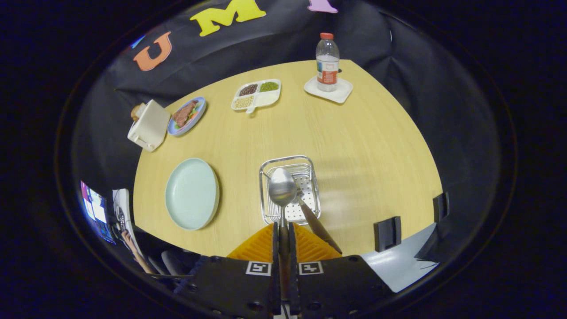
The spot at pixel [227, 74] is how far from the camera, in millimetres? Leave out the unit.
601
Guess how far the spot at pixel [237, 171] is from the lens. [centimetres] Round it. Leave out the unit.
31
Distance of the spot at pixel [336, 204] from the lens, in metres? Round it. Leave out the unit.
0.25
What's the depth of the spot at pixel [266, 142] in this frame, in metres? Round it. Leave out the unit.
0.33
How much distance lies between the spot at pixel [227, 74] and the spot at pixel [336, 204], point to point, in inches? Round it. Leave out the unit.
34
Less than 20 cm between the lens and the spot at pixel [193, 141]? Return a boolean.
false
